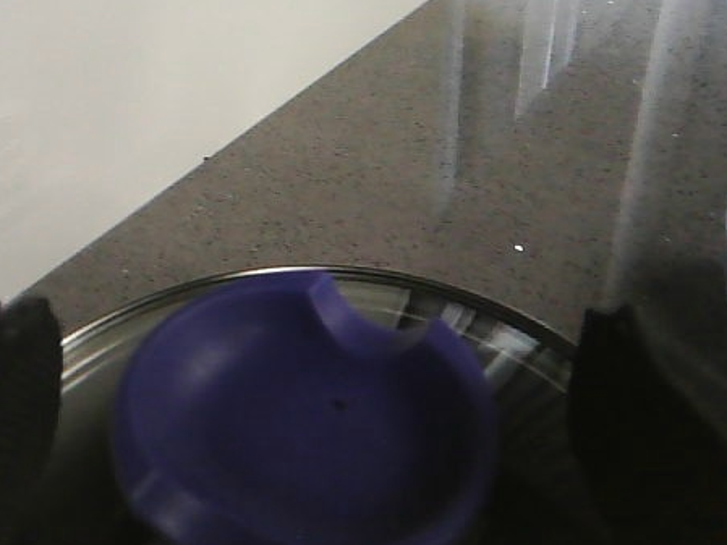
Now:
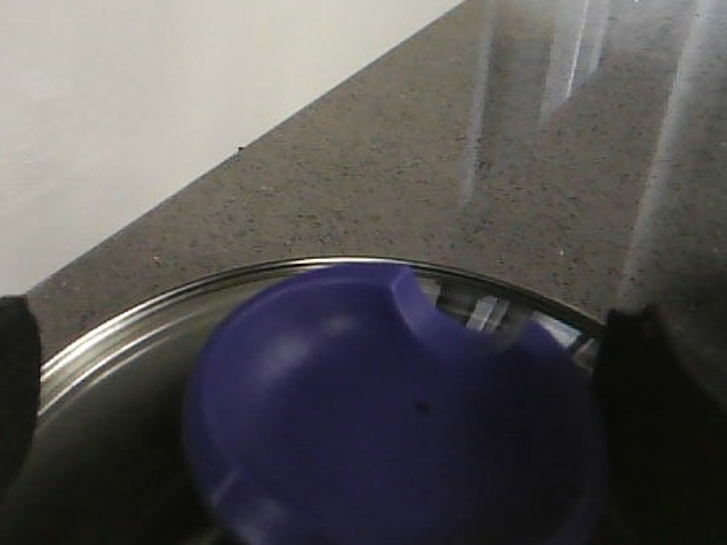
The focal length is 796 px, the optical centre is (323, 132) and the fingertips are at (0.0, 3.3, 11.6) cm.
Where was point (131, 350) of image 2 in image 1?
[89, 364]
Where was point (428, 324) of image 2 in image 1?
[346, 326]
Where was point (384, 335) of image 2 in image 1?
[305, 339]
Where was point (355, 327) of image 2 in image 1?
[277, 332]
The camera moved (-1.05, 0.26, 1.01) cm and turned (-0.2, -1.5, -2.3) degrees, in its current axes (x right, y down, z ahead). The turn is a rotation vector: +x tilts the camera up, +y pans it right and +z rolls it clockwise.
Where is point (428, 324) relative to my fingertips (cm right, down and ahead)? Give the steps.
Match in image 1: (346, 326)
Lens distortion: small
Corrected for the turn = (346, 326) rotated by (0.2, 1.5, 2.3) degrees = (359, 324)
Shift in x = 359 - 428 = -69 px
Pixels from centre = 359 - 323 = 36 px
Depth = (focal length * move right - pixels from centre * move ahead) / shift = (796 * (-1.05) - 36 * 1.01) / (-69) = (-835.8 - 36.36) / (-69) = -872.16 / (-69) = 12.6 cm
Right of the camera = (x - centre x) * depth / focal length = (428 - 323) * 12.6 / 796 = 1.7 cm
Down from the camera = (y - centre y) * depth / focal length = (324 - 132) * 12.6 / 796 = 3.0 cm
From the fingertips = (right, down, depth) - fingertips = (1.7, 3.0, 12.6) - (0.0, 3.3, 11.6) = (1.7, -0.3, 1.0) cm
If I closed now, would that point be between the fingertips? maybe
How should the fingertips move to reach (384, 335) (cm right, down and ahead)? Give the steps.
Match in image 1: (305, 339)
Lens distortion: small
Corrected for the turn = (305, 339) rotated by (0.2, 1.5, 2.3) degrees = (318, 335)
Shift in x = 318 - 384 = -66 px
Pixels from centre = 318 - 323 = -5 px
Depth = (focal length * move right - pixels from centre * move ahead) / shift = (796 * (-1.05) - (-5) * 1.01) / (-66) = (-835.8 - (-5.05)) / (-66) = -830.75 / (-66) = 12.6 cm
Right of the camera = (x - centre x) * depth / focal length = (384 - 323) * 12.6 / 796 = 1.0 cm
Down from the camera = (y - centre y) * depth / focal length = (335 - 132) * 12.6 / 796 = 3.2 cm
From the fingertips = (right, down, depth) - fingertips = (1.0, 3.2, 12.6) - (0.0, 3.3, 11.6) = (1.0, -0.1, 1.0) cm
If I closed now, would that point be between the fingertips? maybe
